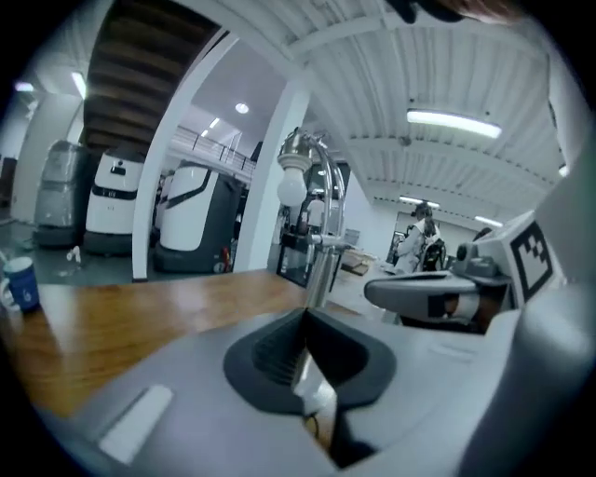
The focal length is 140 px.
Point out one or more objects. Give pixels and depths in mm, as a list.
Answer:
- lamp (323, 272): 157 mm

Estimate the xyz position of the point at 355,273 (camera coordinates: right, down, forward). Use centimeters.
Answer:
(155.5, 99.5, 378.0)

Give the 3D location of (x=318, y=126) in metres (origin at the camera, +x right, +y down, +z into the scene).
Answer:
(0.640, -4.078, 4.301)

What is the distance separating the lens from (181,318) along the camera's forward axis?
0.22 meters

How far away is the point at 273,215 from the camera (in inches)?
47.04

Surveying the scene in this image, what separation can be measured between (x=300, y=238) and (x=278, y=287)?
102.7 cm

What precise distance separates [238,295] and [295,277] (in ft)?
4.05

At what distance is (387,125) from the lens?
1.55m

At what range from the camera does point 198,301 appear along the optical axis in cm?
29.5

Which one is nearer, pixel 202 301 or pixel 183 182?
pixel 202 301

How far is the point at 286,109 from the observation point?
101.0 centimetres

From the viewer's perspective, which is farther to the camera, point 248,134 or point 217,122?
point 248,134

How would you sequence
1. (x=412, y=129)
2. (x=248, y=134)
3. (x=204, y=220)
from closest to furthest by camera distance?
(x=204, y=220) → (x=412, y=129) → (x=248, y=134)

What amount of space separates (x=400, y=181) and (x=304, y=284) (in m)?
3.53

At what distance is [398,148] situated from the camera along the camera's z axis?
1.77m

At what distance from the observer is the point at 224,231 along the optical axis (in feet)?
4.25

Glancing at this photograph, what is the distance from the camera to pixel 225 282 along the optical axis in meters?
0.43

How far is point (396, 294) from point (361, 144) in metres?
2.79
